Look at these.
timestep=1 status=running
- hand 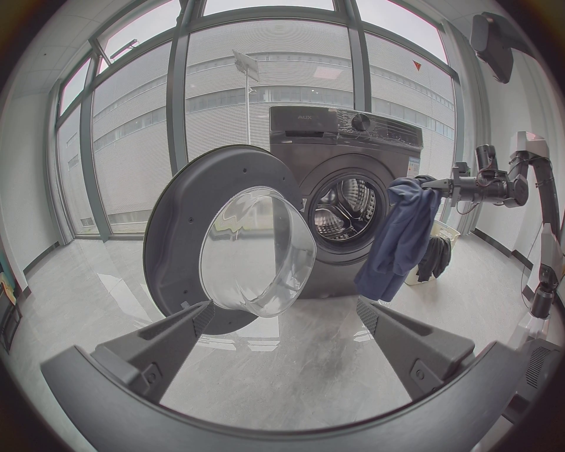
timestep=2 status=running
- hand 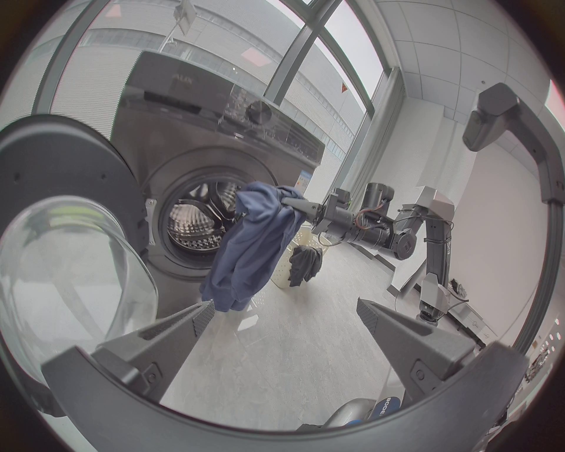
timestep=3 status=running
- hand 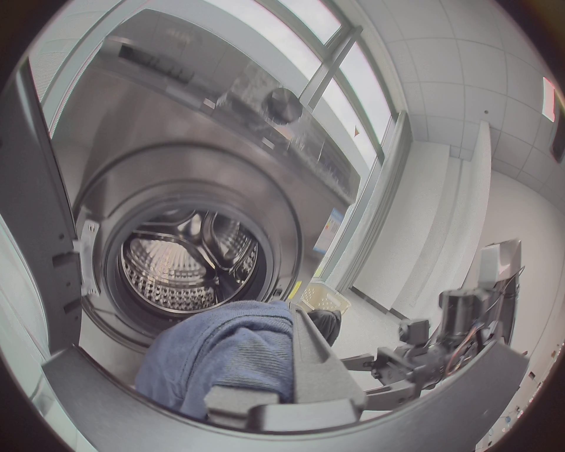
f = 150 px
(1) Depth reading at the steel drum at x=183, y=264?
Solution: About 475 mm.
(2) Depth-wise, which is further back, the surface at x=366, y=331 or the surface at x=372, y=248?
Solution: The surface at x=372, y=248 is deeper.
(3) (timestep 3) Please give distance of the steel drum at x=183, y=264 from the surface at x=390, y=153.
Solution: Roughly 2402 mm in a straight line.
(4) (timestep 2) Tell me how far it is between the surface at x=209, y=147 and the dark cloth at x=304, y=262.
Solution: Roughly 738 mm in a straight line.
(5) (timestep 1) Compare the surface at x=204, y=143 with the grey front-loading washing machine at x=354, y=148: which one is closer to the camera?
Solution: The grey front-loading washing machine at x=354, y=148 is closer to the camera.
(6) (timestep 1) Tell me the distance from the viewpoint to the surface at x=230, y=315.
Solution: 310 mm.
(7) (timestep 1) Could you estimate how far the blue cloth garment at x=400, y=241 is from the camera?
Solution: About 318 mm.
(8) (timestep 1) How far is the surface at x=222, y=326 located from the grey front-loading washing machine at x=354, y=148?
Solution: That's roughly 630 mm.
